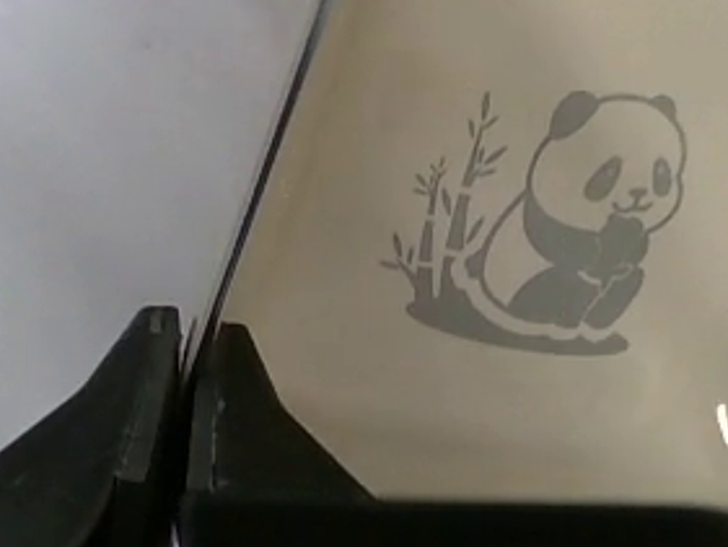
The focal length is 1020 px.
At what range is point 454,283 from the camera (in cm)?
19.2

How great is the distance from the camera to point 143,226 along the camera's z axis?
0.23 m

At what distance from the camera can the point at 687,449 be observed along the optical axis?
208 mm

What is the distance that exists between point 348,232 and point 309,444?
0.320 feet

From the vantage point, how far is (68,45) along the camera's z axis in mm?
217

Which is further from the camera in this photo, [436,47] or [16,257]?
[16,257]

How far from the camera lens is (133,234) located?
0.769 feet

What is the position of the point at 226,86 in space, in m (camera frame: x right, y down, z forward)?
(-0.031, -0.042, 0.227)

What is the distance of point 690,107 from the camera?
7.74 inches

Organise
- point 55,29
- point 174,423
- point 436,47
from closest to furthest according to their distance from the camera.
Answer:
point 174,423
point 436,47
point 55,29

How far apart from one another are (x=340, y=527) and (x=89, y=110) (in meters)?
0.20

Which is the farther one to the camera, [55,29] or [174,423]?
[55,29]

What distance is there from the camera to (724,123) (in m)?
0.20

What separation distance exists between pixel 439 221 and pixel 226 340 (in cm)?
7.1

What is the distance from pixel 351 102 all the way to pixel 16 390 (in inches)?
4.54

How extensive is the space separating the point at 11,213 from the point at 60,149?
0.02 m

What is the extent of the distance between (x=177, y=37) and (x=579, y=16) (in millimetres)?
86

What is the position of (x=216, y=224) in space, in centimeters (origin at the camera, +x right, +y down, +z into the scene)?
(-3.5, -1.2, 23.7)

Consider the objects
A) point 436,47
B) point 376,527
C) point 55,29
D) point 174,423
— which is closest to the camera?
point 376,527

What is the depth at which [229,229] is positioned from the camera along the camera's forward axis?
0.24 metres

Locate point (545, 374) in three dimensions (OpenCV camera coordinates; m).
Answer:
(0.033, 0.019, 0.198)

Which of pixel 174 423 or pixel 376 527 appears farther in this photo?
pixel 174 423

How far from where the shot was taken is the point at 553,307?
0.644 ft
